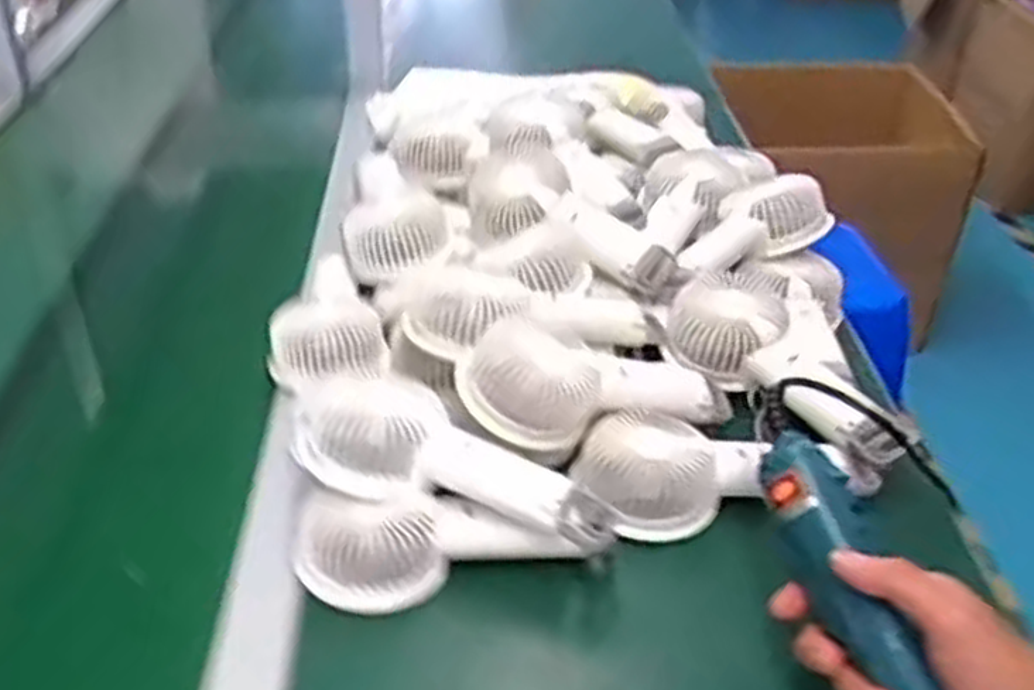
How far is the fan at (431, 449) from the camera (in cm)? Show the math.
Edge pixels: (293, 438), (619, 518)
Real span ≈ 19.8 cm
Apparent span = √((619 − 293)² + (518 − 438)²) = 336 px
Focal length ≈ 1030 px
Distance = focal length × real span / apparent span = 1030 × 19.8 / 336 = 60.7 cm
